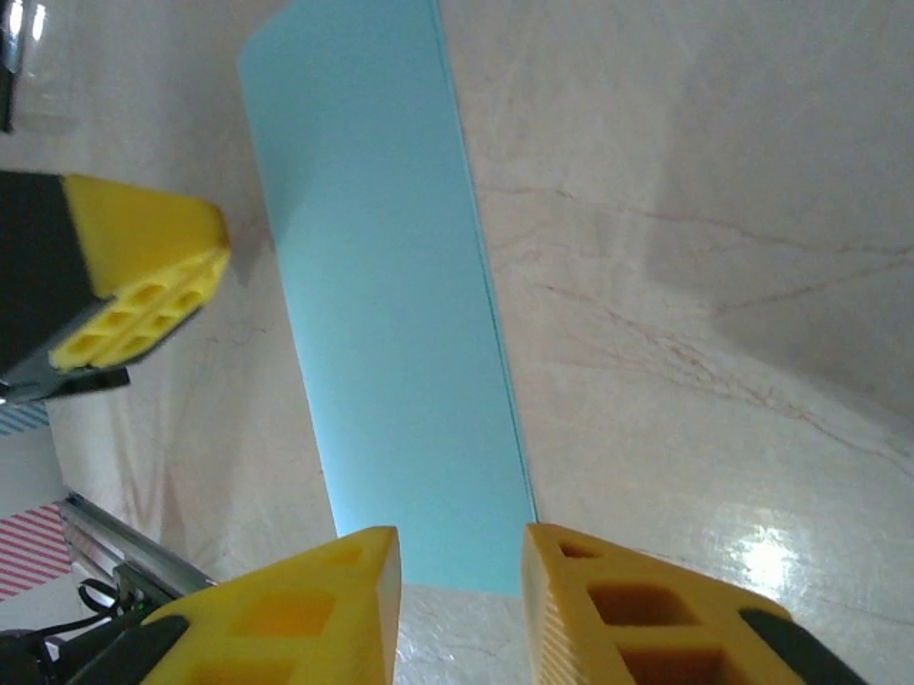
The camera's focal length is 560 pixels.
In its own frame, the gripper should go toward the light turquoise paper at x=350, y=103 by 4 centimetres to the left and 6 centimetres up.
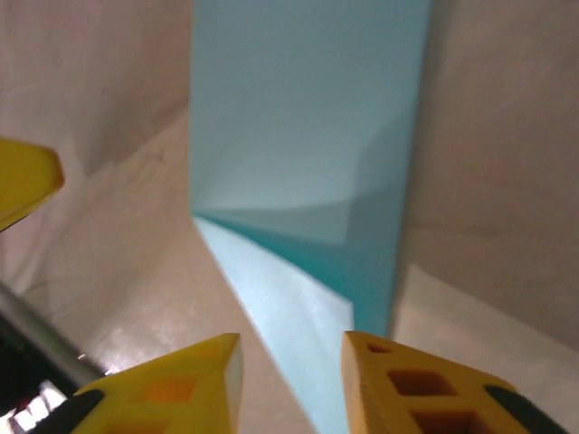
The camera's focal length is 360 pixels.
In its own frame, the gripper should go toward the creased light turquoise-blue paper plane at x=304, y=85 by 0 centimetres to the right and 6 centimetres up.
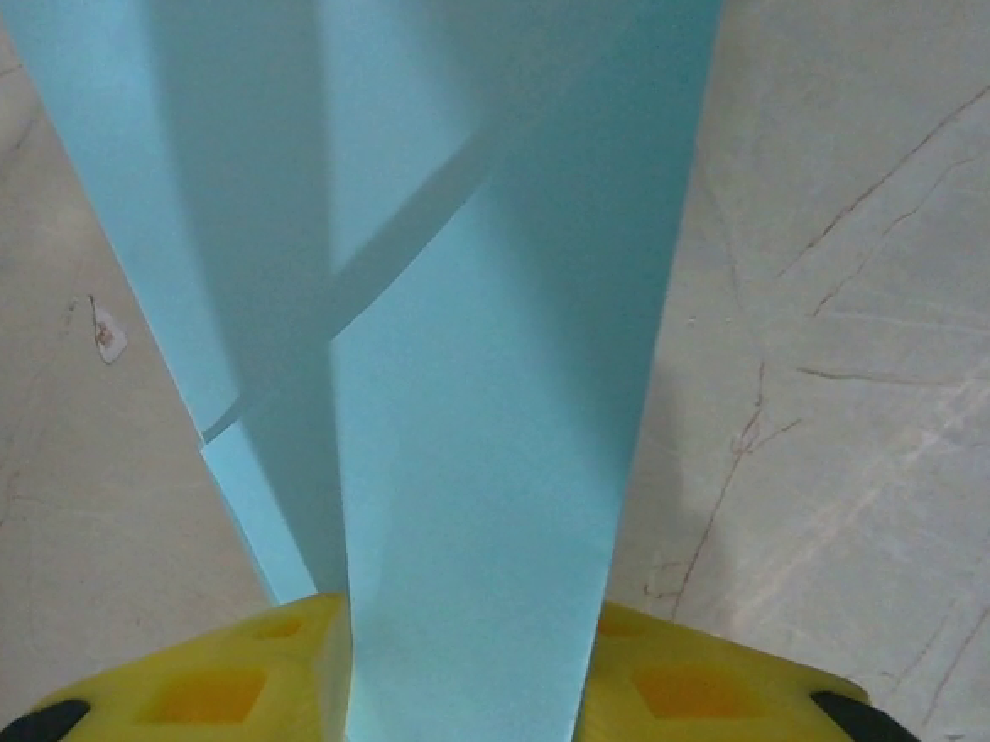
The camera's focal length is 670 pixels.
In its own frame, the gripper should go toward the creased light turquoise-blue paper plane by 1 centimetre to the left and 5 centimetres up.
